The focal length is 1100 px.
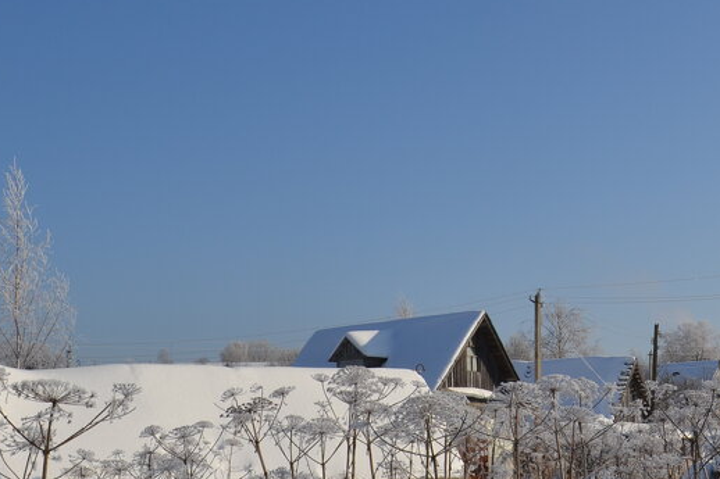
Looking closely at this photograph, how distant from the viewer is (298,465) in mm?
20897

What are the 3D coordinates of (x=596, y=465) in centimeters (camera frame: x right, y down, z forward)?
(344, 329, 1576)

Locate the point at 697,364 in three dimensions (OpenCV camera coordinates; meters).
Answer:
(16.20, 6.09, 51.46)

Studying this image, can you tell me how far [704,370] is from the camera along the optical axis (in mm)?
49298

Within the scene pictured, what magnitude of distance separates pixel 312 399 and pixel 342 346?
1141cm

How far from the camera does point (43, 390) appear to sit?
764 centimetres

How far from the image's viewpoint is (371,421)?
10763 millimetres

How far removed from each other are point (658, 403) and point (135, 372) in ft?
45.9

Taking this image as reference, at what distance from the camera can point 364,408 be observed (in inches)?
387

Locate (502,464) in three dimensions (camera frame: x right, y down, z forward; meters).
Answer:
(1.73, 2.71, 13.23)

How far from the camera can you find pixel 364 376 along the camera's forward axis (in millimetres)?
9613

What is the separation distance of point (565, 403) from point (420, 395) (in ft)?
11.3

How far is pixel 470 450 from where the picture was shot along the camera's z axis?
829 inches

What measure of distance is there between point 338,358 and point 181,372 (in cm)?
1305

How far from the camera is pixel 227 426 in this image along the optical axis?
1257 cm

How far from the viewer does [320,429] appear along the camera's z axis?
35.4 ft
